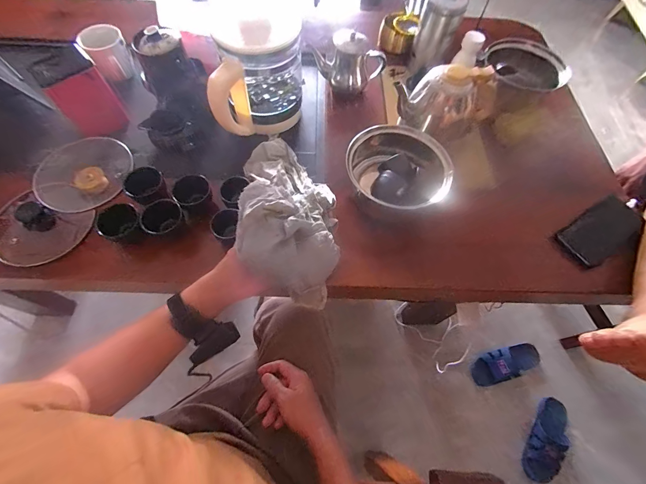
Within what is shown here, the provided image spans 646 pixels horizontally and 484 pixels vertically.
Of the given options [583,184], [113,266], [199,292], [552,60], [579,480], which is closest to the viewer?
[199,292]

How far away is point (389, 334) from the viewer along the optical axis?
1.219 m

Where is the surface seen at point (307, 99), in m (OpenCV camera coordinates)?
(-0.035, -0.325, 0.706)

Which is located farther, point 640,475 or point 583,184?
point 640,475

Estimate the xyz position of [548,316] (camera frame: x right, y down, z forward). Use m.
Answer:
(0.905, 0.301, 1.247)

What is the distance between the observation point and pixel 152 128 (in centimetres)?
58.8

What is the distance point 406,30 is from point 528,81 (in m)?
0.301

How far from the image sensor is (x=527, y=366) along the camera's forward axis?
3.473 ft

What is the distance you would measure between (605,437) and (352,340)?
2.983 feet

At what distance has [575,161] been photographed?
0.598 metres

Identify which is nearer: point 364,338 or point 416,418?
point 416,418

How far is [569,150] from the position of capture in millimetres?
605

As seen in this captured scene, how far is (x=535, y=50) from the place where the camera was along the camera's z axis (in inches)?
25.43

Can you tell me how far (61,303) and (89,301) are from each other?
0.097m

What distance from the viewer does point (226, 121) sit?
58.2 cm

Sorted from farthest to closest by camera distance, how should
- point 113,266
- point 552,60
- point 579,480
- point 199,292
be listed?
point 579,480
point 552,60
point 113,266
point 199,292

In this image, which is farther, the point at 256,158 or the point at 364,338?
the point at 364,338

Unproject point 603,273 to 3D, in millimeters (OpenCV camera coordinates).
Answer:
(464, 51, 512)

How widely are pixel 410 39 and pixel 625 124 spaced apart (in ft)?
5.907

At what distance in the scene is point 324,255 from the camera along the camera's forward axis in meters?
0.445

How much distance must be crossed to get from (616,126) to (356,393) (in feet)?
6.804

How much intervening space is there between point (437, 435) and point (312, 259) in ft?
2.984

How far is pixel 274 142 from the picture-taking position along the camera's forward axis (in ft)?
1.983
